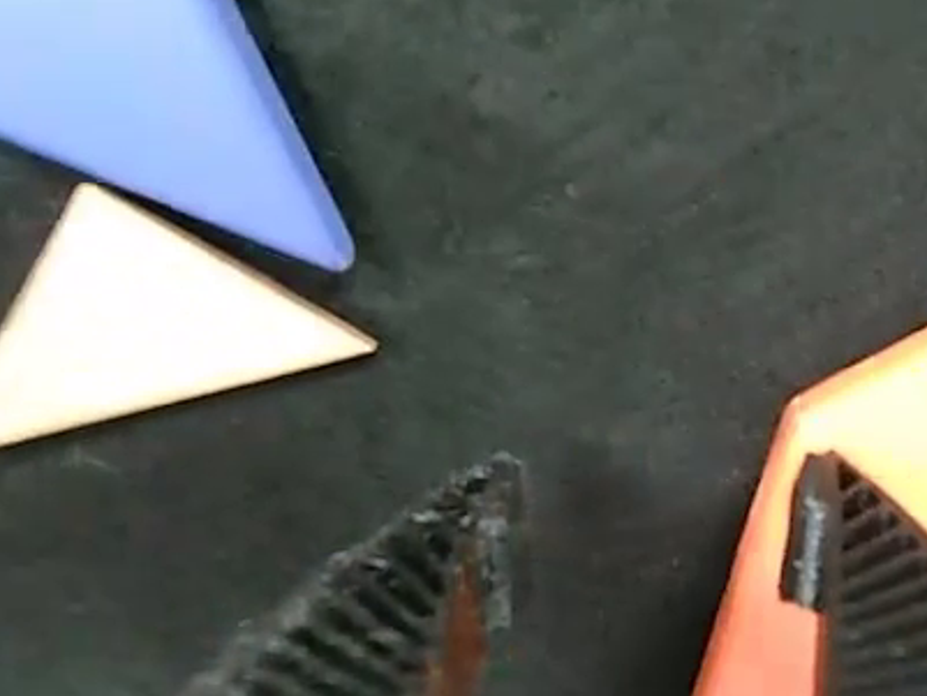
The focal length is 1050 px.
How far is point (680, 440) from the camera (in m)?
0.13
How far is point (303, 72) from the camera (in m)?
0.12
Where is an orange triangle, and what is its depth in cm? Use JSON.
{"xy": [918, 426], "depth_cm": 13.0}
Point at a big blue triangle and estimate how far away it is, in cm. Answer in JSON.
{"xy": [105, 33], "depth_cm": 10.7}
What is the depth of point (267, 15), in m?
0.11
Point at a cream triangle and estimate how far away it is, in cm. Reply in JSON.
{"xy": [130, 331], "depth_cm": 12.1}
